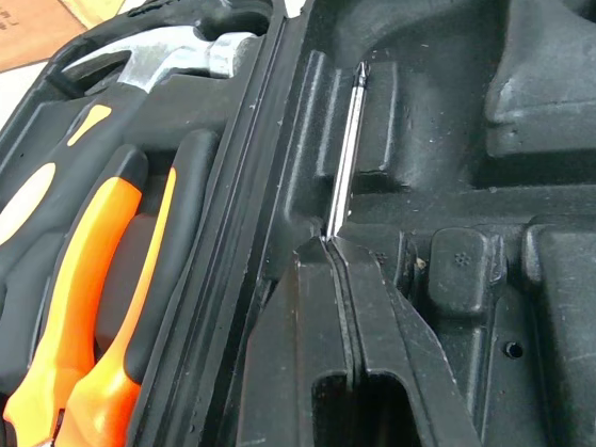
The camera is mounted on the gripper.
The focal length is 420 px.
distance from the surface at x=404, y=83 to the surface at x=333, y=262 is roughly 7.6 cm
The camera depth at the surface at x=521, y=341 is 8.3 cm.
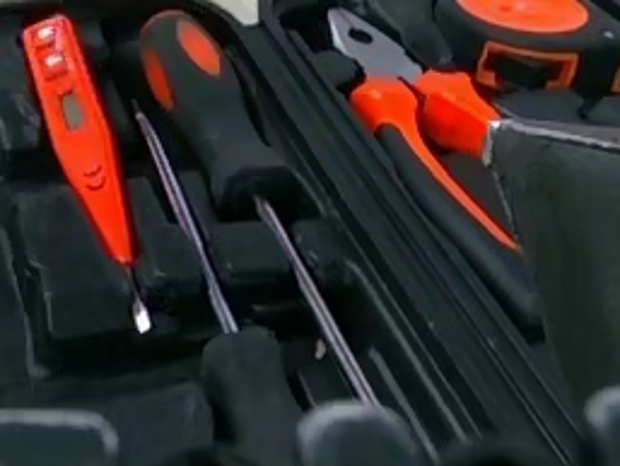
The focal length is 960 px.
distance from the surface at x=121, y=155 to the surface at x=215, y=15 is roughly 7.1 cm
The camera depth at the surface at x=121, y=155 is 28.2 cm.
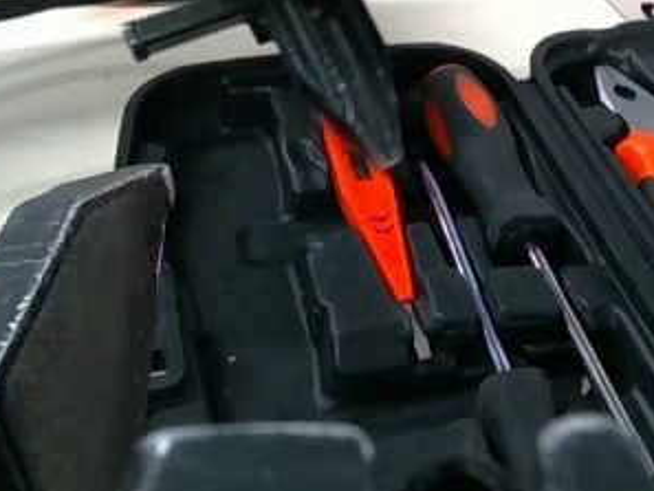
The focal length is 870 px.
distance from the surface at x=106, y=69 to the surface at x=630, y=210 is roughly 21.6 cm
The camera depth at the surface at x=498, y=450 is 21.0 cm.
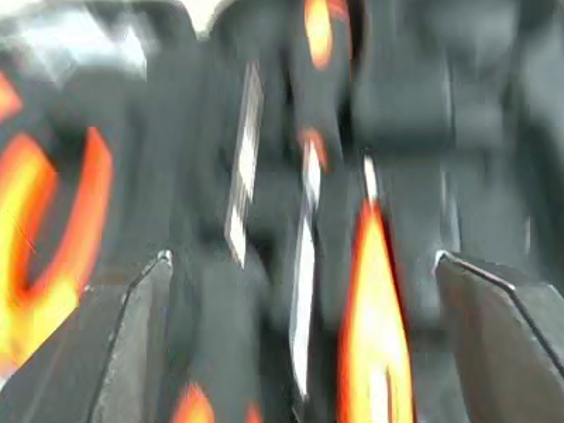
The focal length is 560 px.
distance from the surface at x=299, y=301 to the surface at x=293, y=285 is roughly 0.5 cm
The camera depth at the surface at x=512, y=83 is 19.9 cm.
